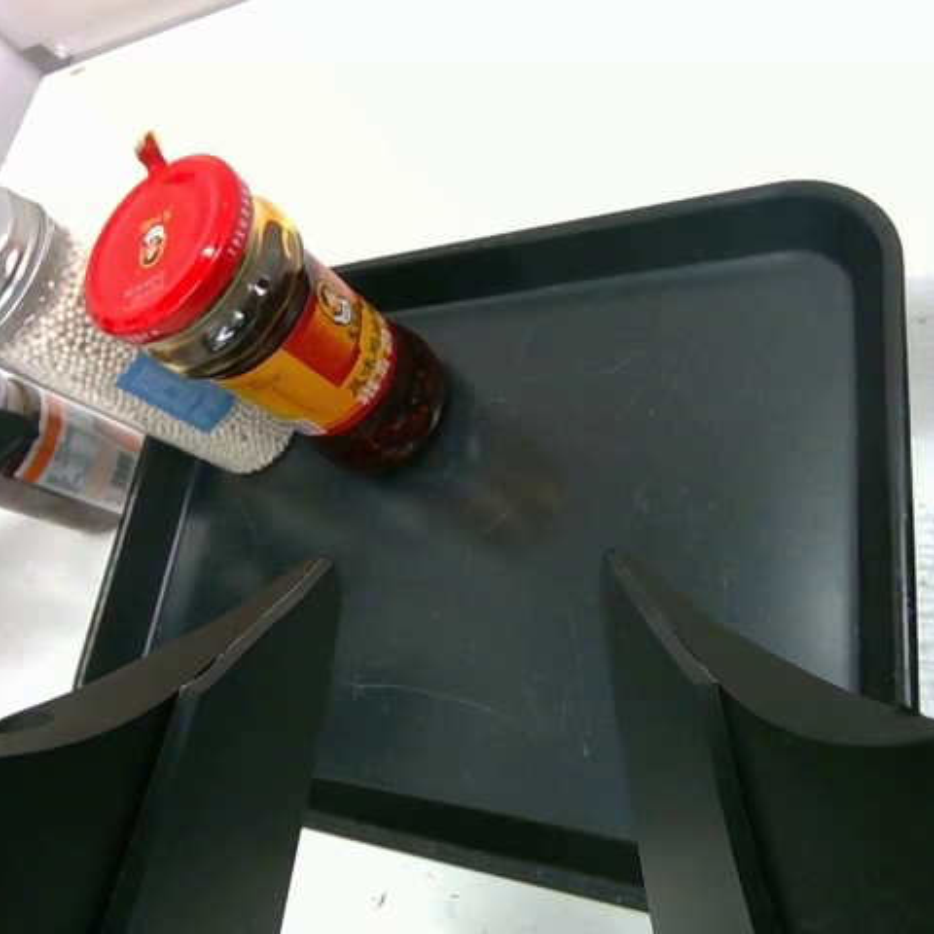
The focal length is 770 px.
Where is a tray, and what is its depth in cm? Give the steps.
Pixel: (678, 374)
Endpoints: (484, 240), (504, 872)
Apparent size = √((504 - 484)² + (872 - 240)²) = 632 px
Real size ≈ 24.1 cm
Depth = focal length × real size / apparent size = 770 × 24.1 / 632 = 29.4 cm
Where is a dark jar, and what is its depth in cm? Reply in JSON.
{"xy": [69, 481], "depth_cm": 36.9}
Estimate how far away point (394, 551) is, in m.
0.322
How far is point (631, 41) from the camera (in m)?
0.362
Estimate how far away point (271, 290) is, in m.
0.242
